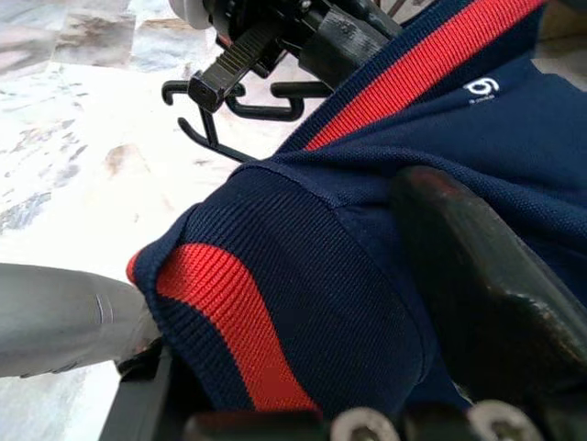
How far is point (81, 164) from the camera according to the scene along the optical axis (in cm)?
110.0

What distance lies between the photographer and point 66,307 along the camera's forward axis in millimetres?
298

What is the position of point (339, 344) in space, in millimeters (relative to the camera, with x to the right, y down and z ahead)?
(10, 29, 84)

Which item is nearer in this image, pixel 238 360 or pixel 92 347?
pixel 238 360

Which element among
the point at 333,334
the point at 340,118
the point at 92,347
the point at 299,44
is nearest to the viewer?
the point at 333,334

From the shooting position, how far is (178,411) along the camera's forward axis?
65 mm

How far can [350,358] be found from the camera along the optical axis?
3.33 inches

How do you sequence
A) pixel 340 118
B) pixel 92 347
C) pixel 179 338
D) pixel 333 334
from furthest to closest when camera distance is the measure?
pixel 92 347
pixel 340 118
pixel 333 334
pixel 179 338

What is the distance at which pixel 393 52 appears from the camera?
0.104m

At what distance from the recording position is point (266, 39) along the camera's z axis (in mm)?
140

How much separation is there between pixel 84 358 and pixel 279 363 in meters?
0.319

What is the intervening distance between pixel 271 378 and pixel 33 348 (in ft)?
0.940

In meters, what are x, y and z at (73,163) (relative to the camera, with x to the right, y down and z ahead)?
(-0.661, -0.160, 1.103)

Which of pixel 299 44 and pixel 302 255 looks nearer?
pixel 302 255

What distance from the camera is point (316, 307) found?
3.23 inches

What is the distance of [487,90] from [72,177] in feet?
3.920

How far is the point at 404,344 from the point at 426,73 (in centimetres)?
7.5

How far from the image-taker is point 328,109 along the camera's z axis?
0.106m

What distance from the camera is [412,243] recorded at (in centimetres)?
8.5

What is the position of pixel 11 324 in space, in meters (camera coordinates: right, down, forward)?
(-0.201, 0.076, 0.262)

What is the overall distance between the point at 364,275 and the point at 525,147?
0.063 meters

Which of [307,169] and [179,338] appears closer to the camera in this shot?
[179,338]
